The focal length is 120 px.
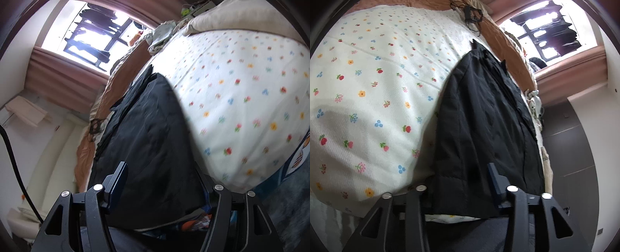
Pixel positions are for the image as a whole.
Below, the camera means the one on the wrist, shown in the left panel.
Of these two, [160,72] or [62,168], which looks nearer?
[160,72]

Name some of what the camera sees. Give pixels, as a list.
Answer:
- pillow (222, 17)

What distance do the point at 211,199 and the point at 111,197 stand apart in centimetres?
6.7

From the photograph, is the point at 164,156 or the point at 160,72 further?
the point at 160,72

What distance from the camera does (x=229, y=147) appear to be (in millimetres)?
94

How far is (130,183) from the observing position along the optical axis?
169 mm

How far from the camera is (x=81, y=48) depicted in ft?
4.363

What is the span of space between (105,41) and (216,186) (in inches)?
108.28

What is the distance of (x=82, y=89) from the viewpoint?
149.9 cm

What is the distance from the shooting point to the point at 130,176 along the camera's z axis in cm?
17.8

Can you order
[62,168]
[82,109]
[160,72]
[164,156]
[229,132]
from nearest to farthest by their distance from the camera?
[229,132], [164,156], [160,72], [62,168], [82,109]

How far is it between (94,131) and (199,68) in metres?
0.984

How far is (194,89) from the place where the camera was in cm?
15.7

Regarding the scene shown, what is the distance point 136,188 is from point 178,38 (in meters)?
0.529

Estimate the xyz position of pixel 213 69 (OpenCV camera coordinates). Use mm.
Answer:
(79, -90, 138)

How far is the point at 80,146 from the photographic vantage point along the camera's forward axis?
1162 millimetres

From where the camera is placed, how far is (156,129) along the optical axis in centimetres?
17.2

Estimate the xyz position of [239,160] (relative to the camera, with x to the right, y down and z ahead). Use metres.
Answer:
(0.073, 0.024, 0.085)
